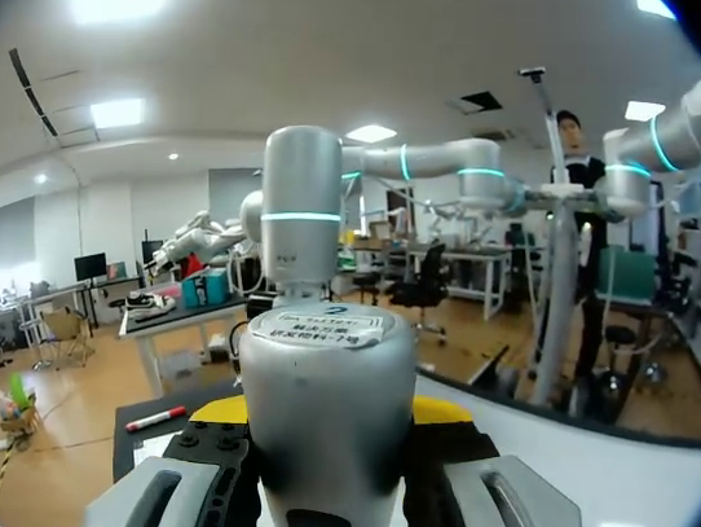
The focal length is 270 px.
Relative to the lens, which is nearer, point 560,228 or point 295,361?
point 295,361

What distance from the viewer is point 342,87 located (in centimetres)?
254.1

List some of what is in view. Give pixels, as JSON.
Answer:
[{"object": "inspection probe", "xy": [326, 348]}]

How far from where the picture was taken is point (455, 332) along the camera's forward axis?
8.615ft

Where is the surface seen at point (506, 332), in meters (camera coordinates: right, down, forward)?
(1.625, 0.682, 2.451)

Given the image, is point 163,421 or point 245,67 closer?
point 163,421

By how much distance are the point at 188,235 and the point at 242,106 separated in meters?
2.222

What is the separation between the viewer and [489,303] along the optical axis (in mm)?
2877

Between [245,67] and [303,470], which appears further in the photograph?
[245,67]

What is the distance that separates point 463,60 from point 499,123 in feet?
5.880

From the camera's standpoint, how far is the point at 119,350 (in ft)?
7.513

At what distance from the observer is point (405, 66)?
83.26 inches

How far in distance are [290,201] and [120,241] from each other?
4.834 metres

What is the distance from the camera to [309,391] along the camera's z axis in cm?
6.1

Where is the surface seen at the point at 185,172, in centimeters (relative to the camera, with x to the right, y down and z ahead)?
(-296.0, -170.4, 414.5)

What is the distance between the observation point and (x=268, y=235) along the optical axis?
30.7 cm

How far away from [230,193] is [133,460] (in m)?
5.032

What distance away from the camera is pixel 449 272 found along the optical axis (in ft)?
13.011
